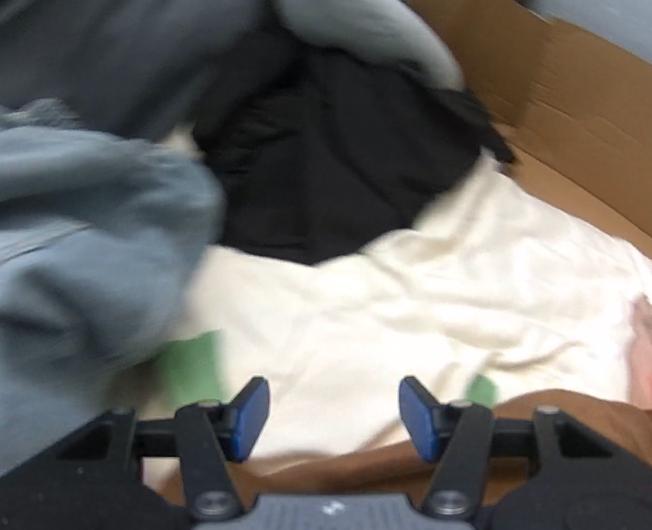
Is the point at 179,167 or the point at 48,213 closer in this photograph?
the point at 48,213

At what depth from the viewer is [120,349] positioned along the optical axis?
0.541 ft

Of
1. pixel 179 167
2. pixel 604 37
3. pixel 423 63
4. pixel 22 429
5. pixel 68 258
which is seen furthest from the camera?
pixel 604 37

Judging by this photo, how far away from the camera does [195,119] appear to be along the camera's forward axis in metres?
0.30

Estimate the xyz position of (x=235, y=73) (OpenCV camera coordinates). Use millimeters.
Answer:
(-83, -176, 330)

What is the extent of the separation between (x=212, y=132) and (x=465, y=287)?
22.2 cm

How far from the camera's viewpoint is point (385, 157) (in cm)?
28.0

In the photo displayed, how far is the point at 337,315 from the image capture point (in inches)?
9.41

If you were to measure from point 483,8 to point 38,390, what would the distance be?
600 mm

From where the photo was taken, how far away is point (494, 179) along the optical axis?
340 mm

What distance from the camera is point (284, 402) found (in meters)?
0.20

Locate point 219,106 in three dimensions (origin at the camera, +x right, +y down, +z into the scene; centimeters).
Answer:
(-8.5, -12.7, 29.5)

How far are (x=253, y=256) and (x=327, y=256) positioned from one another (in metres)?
0.05

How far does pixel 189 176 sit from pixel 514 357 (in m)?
0.24

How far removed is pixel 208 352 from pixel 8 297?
114 millimetres

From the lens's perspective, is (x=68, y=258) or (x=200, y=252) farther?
(x=200, y=252)

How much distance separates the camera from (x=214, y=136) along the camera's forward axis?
0.957 feet

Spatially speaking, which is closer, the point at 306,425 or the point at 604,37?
the point at 306,425

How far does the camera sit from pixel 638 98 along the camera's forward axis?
0.38m

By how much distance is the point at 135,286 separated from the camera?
0.578ft

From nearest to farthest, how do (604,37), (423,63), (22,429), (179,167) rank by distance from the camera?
(22,429), (179,167), (423,63), (604,37)

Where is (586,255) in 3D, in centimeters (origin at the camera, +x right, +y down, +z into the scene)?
(24.6, -1.2, 32.1)
